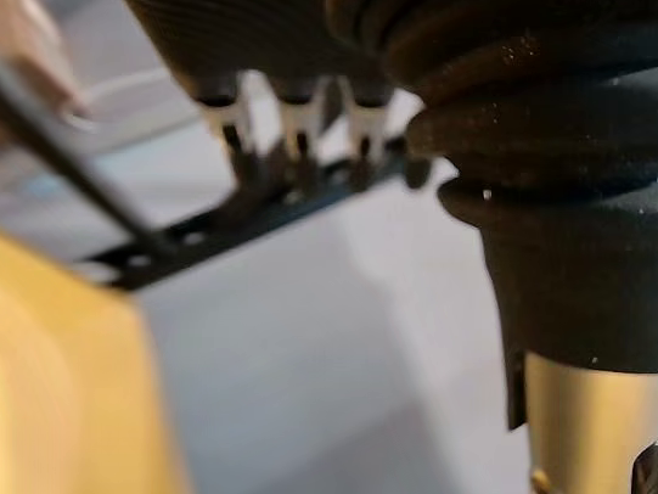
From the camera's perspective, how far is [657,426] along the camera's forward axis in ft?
0.28

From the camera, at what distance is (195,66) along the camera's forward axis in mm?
105

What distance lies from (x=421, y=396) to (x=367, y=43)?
1.902 feet

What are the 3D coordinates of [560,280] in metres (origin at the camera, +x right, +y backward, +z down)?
(0.048, -0.078, 0.007)

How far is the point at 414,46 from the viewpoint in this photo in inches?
2.94

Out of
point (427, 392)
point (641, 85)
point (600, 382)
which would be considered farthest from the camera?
point (427, 392)

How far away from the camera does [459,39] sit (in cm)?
6.9

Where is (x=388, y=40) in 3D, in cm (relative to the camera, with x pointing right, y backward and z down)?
(1.2, -7.9, -4.2)

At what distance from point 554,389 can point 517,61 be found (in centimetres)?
7.6

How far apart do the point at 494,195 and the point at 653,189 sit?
0.082 feet

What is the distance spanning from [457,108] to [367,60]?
0.04 metres

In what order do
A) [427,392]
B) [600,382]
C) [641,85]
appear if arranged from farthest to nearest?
[427,392]
[600,382]
[641,85]

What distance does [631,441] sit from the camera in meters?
0.09

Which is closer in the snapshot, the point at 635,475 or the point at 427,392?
the point at 635,475

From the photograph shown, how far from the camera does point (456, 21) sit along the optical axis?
0.07m

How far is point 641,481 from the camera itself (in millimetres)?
96

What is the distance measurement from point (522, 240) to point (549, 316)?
0.070 ft

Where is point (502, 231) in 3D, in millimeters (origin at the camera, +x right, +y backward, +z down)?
(36, -78, -3)

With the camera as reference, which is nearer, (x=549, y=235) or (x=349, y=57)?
(x=549, y=235)

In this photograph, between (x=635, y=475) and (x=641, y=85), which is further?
(x=635, y=475)

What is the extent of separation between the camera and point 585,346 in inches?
3.24

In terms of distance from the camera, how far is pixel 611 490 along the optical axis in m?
0.10
